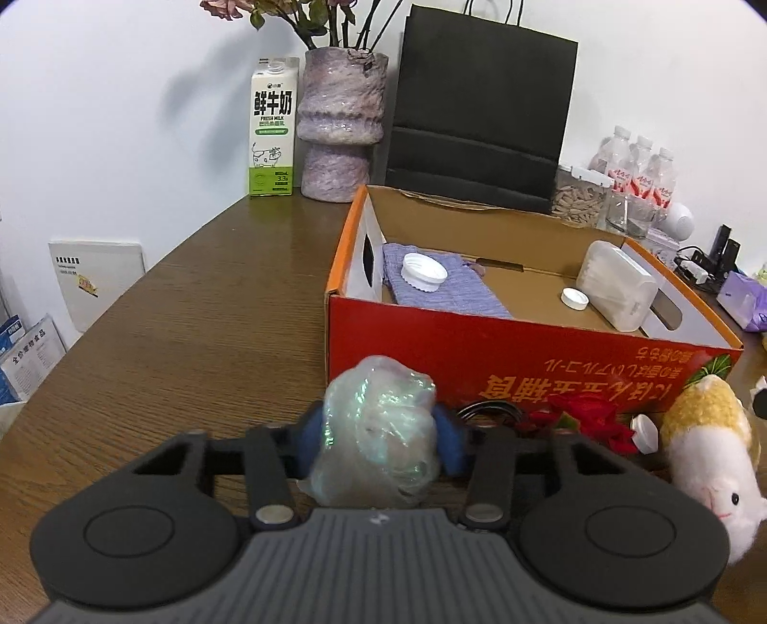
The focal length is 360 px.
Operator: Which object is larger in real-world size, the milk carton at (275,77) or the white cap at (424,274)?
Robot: The milk carton.
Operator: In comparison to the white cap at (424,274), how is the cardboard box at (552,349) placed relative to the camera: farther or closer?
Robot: Closer.
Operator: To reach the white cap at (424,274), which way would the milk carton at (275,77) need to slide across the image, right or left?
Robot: Right.
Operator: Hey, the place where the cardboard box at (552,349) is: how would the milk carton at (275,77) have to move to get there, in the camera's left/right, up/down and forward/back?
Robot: 0.251 m to the right; 0.385 m down; 0.259 m back.
